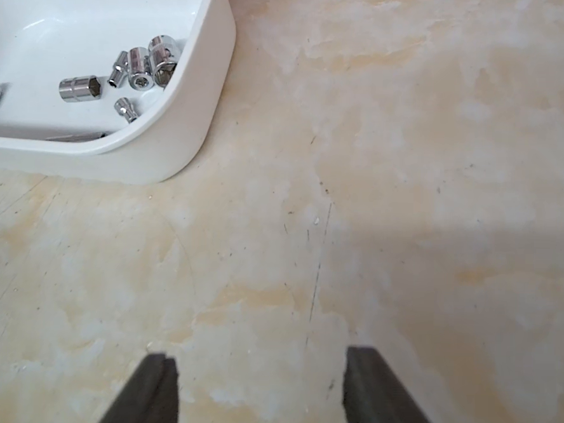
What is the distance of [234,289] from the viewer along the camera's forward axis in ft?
0.766

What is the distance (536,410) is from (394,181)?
0.352ft

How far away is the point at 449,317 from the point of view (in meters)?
0.209

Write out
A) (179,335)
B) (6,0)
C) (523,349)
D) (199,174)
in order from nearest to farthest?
(523,349)
(179,335)
(199,174)
(6,0)

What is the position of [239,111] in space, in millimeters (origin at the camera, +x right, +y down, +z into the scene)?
(-28, -63, 276)

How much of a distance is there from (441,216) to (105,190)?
204mm

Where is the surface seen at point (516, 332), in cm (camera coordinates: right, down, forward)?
(10.0, 4.6, 20.2)

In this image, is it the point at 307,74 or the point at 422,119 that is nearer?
the point at 422,119

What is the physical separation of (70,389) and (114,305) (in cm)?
4.3

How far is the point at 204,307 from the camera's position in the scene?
23.4 centimetres

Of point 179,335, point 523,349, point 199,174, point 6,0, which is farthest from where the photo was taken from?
point 6,0

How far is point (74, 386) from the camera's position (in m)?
0.233

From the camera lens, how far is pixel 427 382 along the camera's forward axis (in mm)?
202

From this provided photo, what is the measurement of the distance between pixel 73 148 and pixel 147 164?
0.041m

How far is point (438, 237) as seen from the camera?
0.728 feet

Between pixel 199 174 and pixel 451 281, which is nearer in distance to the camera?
pixel 451 281

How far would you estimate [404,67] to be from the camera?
26.2 centimetres

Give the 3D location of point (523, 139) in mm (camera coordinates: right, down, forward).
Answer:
(126, -37, 231)

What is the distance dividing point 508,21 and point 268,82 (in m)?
0.152

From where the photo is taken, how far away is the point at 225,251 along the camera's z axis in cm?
24.3

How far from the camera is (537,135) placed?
0.756 ft

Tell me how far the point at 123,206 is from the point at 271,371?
0.131 meters

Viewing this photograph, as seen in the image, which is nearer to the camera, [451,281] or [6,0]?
[451,281]
